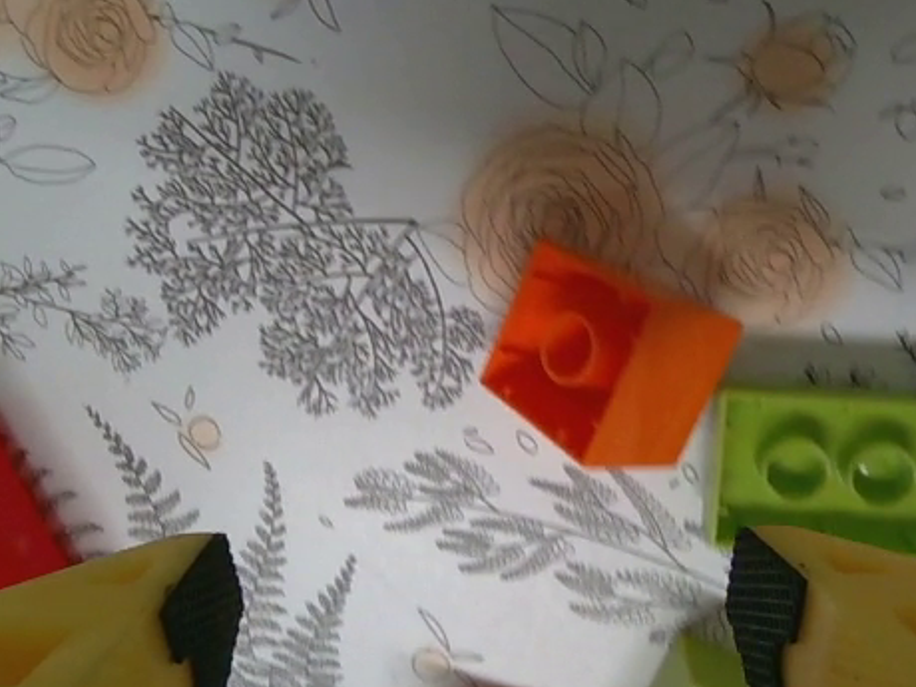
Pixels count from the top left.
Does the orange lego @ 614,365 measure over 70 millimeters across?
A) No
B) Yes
A
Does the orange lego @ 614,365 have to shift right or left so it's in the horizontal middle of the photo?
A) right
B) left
B
